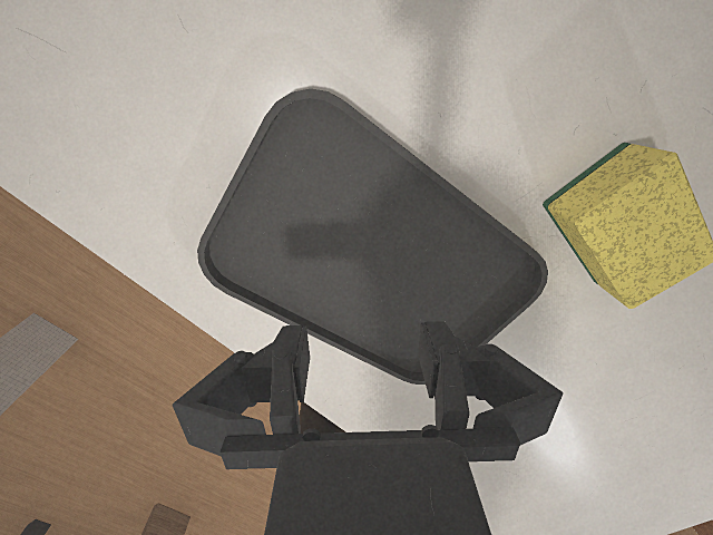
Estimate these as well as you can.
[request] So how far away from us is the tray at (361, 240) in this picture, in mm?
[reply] That's 244 mm.
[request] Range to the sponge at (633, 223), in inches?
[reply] That's 8.1 in.
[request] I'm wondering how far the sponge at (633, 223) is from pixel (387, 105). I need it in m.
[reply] Around 0.171 m.
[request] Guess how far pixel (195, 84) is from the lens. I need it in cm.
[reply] Pixel (195, 84) sits about 19.4 cm away.
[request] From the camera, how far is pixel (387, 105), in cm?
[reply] About 20.4 cm from the camera.
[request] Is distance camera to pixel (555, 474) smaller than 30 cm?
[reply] no
